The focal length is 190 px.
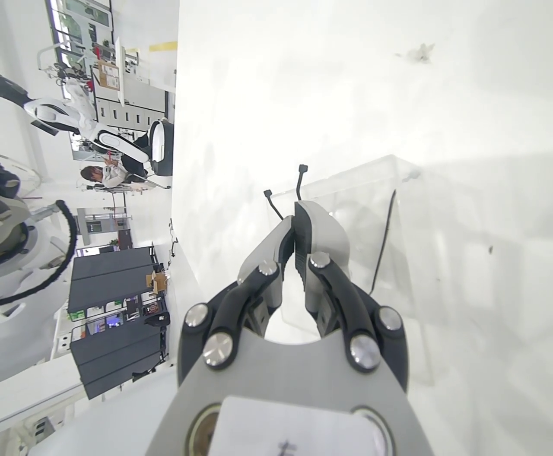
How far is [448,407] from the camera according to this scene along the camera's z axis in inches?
4.02

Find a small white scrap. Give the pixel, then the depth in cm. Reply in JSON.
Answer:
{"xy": [417, 53], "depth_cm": 10.5}

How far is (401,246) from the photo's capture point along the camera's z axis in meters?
0.115

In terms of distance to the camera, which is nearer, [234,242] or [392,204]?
[392,204]

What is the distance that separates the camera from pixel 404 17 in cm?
10.9

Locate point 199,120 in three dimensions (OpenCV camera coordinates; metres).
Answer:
(-0.167, -0.165, 0.341)

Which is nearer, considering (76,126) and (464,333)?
(464,333)

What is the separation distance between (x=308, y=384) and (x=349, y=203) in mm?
109

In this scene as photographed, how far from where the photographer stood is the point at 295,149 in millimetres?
175

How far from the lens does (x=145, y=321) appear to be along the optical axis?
4034 millimetres

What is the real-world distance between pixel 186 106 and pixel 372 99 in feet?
1.300

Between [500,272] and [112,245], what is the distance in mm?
6363

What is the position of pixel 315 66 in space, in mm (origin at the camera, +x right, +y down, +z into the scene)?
(18, -119, 155)

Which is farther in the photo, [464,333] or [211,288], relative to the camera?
[211,288]

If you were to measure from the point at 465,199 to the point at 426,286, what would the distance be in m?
0.051

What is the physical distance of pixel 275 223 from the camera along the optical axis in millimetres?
201

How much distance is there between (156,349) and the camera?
13.371ft

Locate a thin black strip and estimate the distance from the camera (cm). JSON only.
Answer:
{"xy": [384, 242], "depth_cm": 12.2}

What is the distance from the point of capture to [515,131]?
0.081m

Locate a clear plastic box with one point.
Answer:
(362, 169)
